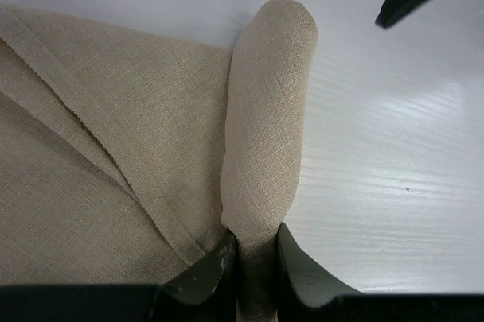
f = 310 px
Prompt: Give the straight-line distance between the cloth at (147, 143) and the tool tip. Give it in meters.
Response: approximately 0.064 metres

